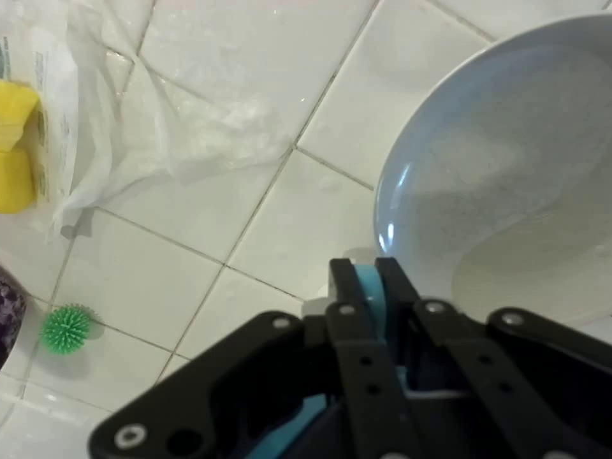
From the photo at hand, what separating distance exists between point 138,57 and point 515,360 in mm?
266

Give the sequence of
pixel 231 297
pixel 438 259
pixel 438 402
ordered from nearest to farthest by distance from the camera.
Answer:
1. pixel 438 402
2. pixel 438 259
3. pixel 231 297

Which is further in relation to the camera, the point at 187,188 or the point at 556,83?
the point at 187,188

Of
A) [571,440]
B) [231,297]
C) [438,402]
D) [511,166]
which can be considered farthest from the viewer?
[231,297]

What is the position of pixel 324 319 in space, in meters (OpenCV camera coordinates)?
(0.005, 0.025, 0.132)

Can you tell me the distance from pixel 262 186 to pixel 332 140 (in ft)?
0.190

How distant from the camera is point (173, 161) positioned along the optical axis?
304 mm

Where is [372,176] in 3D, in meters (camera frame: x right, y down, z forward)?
(0.045, -0.036, 0.322)

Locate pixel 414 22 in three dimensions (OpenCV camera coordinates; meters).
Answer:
(0.062, -0.119, 0.274)

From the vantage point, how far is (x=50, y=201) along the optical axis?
0.317m

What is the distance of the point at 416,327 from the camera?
4.98 inches

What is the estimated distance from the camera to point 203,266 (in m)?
0.363

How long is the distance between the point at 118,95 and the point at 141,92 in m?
0.017

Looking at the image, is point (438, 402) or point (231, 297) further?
point (231, 297)

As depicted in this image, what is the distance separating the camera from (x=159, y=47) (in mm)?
281

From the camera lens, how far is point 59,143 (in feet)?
0.959

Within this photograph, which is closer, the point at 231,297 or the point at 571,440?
the point at 571,440

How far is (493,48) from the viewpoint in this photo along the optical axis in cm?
25.0

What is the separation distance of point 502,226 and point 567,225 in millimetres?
42

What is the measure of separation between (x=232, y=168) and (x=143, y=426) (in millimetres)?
248

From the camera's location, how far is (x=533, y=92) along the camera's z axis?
281 mm

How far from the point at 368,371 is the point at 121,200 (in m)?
0.286

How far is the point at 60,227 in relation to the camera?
1.028 feet
